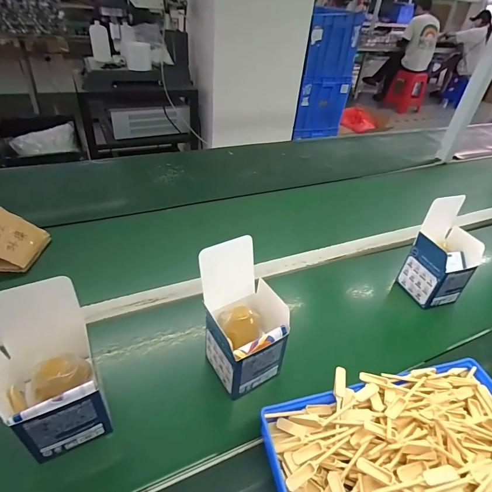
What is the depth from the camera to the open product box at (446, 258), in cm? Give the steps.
Opposite edges: (465, 196), (415, 301)
Real span parallel to the image plane: about 20.9 cm
Apparent span = sqrt((465 - 415)^2 + (301 - 196)^2) = 116 px
Focal length: about 330 px
Depth = focal length * real span / apparent span = 330 * 20.9 / 116 = 59.5 cm
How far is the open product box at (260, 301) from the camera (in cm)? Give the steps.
Opposite edges: (239, 237), (251, 390)
Real span parallel to the image plane: about 20.3 cm
Apparent span = sqrt((251 - 239)^2 + (390 - 237)^2) = 153 px
Depth = focal length * real span / apparent span = 330 * 20.3 / 153 = 43.8 cm
